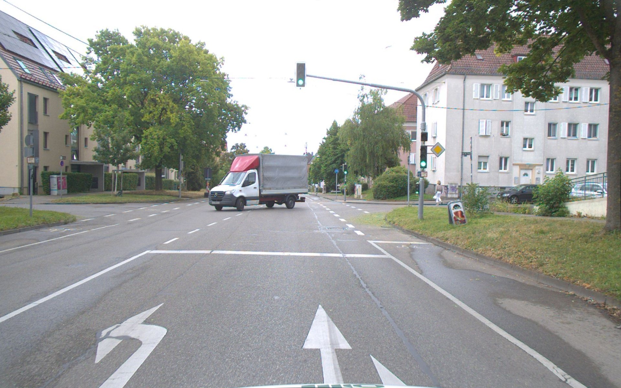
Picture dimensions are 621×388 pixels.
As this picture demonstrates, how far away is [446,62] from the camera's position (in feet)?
35.7

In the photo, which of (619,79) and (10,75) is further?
(619,79)

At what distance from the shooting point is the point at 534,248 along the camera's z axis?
11.0 meters

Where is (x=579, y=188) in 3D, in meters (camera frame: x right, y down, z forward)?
(10.69, -0.08, 21.18)

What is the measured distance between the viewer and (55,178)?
41506mm

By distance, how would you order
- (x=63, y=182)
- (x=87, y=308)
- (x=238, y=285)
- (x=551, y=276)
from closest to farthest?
1. (x=87, y=308)
2. (x=238, y=285)
3. (x=551, y=276)
4. (x=63, y=182)

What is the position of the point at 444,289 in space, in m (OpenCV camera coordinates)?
(2.02, 1.48, 8.21)

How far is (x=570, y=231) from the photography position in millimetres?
12197

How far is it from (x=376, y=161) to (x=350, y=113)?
6193mm

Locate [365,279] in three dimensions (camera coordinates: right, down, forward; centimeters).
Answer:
(87, 146, 898)

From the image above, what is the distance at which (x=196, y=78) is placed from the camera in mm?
45217

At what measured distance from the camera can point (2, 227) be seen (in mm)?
16037

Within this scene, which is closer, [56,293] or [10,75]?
[56,293]

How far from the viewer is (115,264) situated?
10.3m

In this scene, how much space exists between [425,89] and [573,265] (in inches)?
1728

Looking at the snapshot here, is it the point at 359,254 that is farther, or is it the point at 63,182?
the point at 63,182

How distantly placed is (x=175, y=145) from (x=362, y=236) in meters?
31.9

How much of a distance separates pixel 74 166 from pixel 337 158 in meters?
35.4

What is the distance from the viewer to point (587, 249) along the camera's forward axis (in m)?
9.81

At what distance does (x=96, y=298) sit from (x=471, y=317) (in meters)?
4.98

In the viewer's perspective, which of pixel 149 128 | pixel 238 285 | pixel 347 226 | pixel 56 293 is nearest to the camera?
pixel 56 293

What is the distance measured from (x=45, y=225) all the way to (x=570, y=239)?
54.5 feet

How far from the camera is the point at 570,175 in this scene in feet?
71.0
